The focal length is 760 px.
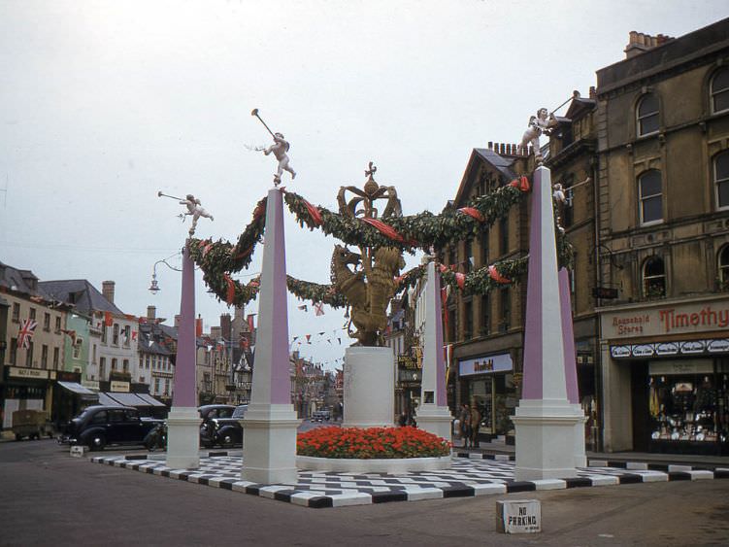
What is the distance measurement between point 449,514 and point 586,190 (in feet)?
74.7

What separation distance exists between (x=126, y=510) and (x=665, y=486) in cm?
955

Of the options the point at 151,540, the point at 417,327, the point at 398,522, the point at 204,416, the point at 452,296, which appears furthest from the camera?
the point at 417,327

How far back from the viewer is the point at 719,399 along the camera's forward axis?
25201 millimetres

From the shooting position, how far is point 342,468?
55.1 feet

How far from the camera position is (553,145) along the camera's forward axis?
34544mm

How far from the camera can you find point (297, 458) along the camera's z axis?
709 inches

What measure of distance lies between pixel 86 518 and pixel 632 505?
7.70m

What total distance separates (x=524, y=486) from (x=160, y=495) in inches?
246

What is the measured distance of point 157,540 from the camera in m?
8.25

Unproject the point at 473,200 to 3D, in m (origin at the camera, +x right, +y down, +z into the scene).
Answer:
(2.38, -1.60, 16.74)

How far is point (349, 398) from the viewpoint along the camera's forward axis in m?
18.6

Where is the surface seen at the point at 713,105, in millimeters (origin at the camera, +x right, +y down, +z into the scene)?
(11912, -5724, 25949)

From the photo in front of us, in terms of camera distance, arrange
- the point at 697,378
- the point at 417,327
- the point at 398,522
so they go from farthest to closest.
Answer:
the point at 417,327 → the point at 697,378 → the point at 398,522

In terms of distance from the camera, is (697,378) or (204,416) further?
(204,416)

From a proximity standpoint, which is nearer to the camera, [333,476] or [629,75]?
[333,476]

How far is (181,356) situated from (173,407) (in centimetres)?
130

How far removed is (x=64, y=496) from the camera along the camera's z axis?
1274 centimetres

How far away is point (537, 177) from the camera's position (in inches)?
604

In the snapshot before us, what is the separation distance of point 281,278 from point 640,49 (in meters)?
21.4

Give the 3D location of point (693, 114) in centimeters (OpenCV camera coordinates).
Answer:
(1143, -553, 2644)

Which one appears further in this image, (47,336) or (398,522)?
(47,336)

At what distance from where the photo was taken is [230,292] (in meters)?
19.5
